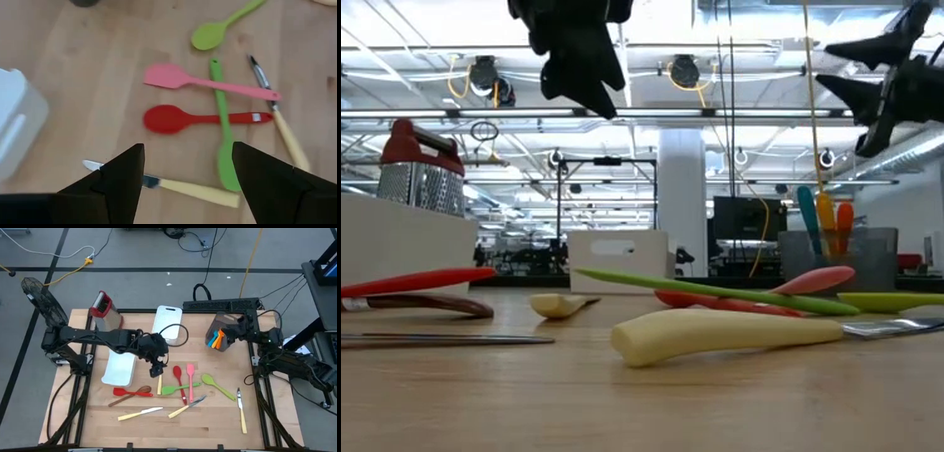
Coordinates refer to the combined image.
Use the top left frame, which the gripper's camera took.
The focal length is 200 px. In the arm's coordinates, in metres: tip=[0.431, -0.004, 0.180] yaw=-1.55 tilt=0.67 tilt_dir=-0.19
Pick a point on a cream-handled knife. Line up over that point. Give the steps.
Cream-handled knife: pixel (179, 186)
Going straight down, the gripper lands at: (155, 166)
Error right in the picture ≈ 0.031 m
Error up in the picture ≈ -0.027 m
Picture right, in the arm's axes = (cos(yaw), sin(yaw)) = (cos(-1.55), sin(-1.55)) = (0.021, -1.000)
Picture up, in the arm's axes = (-sin(yaw), cos(yaw)) = (1.000, 0.021)
Move = error right × picture right + error up × picture up = 0.031 × (0.021, -1.000) + (-0.027) × (1.000, 0.021) = (-0.026, -0.032) m
Target = tip + move = (0.431, -0.004) + (-0.026, -0.032) = (0.405, -0.036) m
Length of the move = √((-0.026)² + (-0.032)²) = 0.041 m
Already lined up (within 0.02 m)? 0.041 ≥ 0.02, so no
